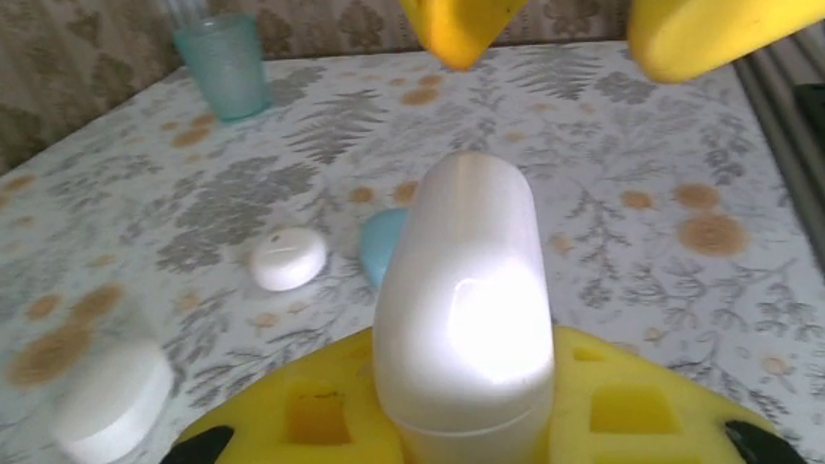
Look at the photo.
Test: the teal cup width greater than 52 millimeters? yes
From end to end, how long is the teal cup? I need it in mm. 112 millimeters
The small white pebble-like case near (x=110, y=406) to the teal cup near (x=221, y=47), how far? I need it in mm. 376 millimeters
